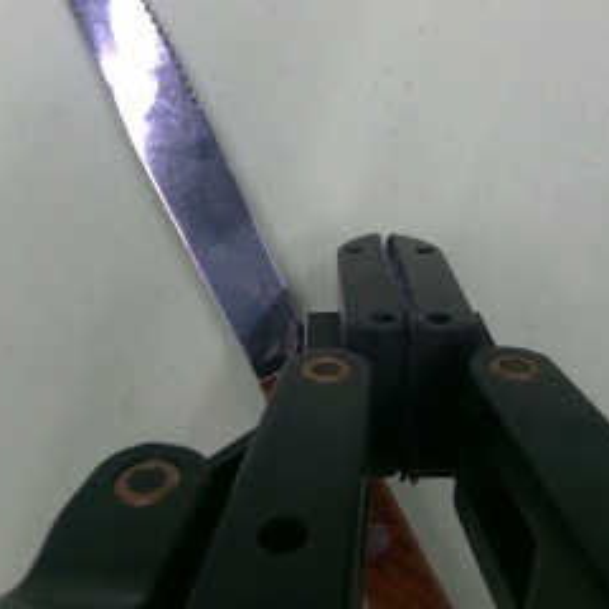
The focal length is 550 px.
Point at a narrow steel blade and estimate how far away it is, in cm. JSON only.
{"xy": [166, 123], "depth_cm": 11.0}
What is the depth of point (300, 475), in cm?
5.3
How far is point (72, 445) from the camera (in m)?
0.108
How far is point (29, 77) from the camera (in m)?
0.106
